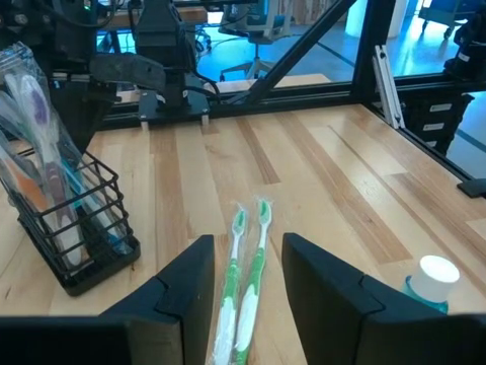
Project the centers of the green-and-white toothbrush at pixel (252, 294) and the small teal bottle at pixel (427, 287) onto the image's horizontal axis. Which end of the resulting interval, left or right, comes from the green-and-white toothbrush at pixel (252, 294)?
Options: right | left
left
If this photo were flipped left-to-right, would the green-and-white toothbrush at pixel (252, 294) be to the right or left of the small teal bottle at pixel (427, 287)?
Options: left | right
right
